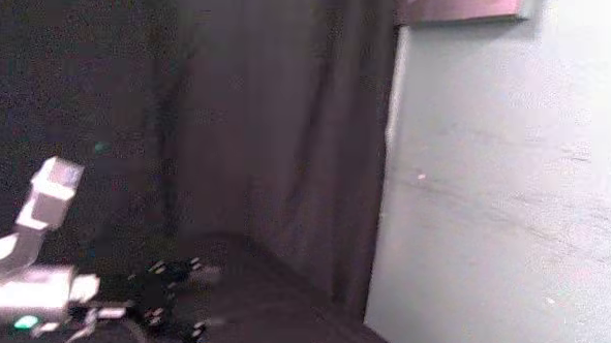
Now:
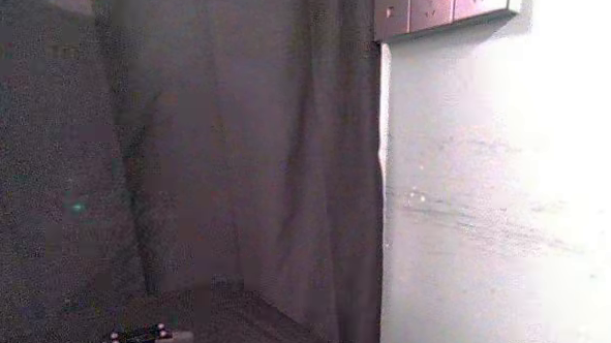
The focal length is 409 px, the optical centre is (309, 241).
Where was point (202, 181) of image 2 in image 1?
[224, 138]
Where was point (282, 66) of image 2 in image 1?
[309, 39]
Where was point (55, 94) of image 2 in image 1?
[103, 46]
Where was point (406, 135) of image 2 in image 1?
[415, 117]
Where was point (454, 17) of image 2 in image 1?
[468, 14]
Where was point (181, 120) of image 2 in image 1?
[212, 80]
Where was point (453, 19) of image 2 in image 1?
[467, 16]
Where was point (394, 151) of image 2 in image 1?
[400, 130]
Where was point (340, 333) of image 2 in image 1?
[334, 286]
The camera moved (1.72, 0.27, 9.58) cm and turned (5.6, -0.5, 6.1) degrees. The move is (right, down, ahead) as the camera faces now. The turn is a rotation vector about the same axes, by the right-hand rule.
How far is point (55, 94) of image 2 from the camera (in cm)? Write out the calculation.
Same point in image 1: (103, 46)
Lens distortion: small
Corrected for the turn = (103, 46) rotated by (-5.6, 0.5, -6.1) degrees = (98, 115)
Parallax in x = 98 - 55 = 43 px
Pixels from centre = 98 - 309 = -211 px
Depth = (focal length × move right - pixels from centre × move ahead) / parallax = (409 × 1.72 - (-211) × 9.58) / 43 = (703.48 - (-2021.38)) / 43 = 2724.86 / 43 = 63.4 cm
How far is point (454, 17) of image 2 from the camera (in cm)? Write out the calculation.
Same point in image 1: (468, 14)
Lens distortion: small
Corrected for the turn = (468, 14) rotated by (-5.6, 0.5, -6.1) degrees = (442, 48)
Parallax in y = 48 - 17 = 31 px
Pixels from centre = 48 - 241 = -193 px
Depth = (focal length × move down - pixels from centre × move ahead) / parallax = (409 × 0.27 - (-193) × 9.58) / 31 = (110.43 - (-1848.94)) / 31 = 1959.37 / 31 = 63.2 cm
